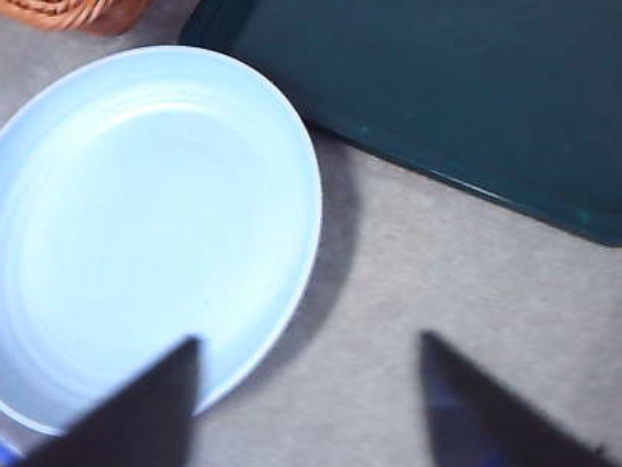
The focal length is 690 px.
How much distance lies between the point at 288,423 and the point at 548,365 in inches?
4.43

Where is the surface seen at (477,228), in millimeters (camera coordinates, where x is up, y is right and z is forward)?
(3, 75, 311)

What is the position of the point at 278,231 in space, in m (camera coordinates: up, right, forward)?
(0.001, -0.016, 0.338)

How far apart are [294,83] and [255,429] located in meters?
0.175

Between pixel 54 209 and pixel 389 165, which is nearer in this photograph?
pixel 389 165

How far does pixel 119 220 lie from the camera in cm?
36.9

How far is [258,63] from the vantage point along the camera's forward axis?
1.224 ft

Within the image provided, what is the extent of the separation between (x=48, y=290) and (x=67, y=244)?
0.026m

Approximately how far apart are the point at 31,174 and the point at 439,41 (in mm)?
229

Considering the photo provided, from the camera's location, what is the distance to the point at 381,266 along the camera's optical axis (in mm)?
319

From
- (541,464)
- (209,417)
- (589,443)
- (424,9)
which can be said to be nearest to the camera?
(541,464)

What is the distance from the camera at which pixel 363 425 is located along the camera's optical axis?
299 millimetres

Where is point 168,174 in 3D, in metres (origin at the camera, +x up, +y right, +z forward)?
(0.032, -0.077, 0.368)

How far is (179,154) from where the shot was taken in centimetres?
36.8

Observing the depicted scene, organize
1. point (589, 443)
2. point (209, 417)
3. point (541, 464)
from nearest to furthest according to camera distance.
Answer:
point (541, 464)
point (589, 443)
point (209, 417)

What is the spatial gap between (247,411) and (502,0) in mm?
235

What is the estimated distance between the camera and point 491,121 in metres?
0.322

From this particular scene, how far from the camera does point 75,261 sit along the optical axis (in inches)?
14.47

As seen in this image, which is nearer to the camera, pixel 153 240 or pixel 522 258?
pixel 522 258

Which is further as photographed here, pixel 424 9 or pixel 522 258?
pixel 424 9

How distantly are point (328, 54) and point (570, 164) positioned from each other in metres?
0.136

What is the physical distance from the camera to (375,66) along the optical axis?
0.350 m

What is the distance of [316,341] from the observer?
1.038 feet
